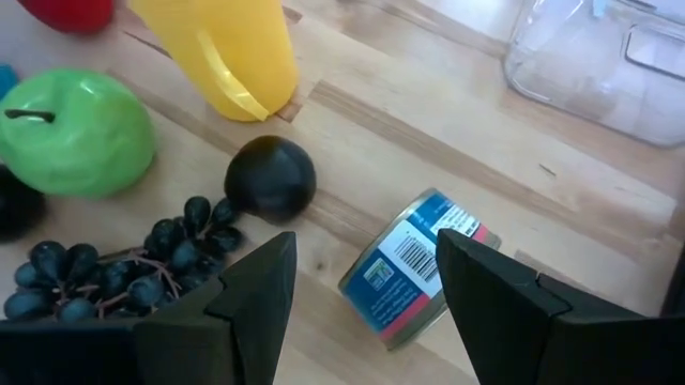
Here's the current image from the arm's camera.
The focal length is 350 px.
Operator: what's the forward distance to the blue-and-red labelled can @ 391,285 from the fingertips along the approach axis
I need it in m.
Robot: 0.04 metres forward.
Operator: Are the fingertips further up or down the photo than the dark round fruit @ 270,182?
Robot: The fingertips are further down in the photo.
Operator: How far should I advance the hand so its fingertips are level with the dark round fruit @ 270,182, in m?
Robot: 0.09 metres more.
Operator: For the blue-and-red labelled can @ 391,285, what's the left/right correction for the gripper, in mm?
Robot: Probably 13 millimetres to the right.
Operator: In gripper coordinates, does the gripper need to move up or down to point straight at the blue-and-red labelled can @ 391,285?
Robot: Shift down.
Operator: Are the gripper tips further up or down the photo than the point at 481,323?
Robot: The gripper tips are further up in the photo.
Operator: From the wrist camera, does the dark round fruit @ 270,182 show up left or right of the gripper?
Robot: Left, that's it.
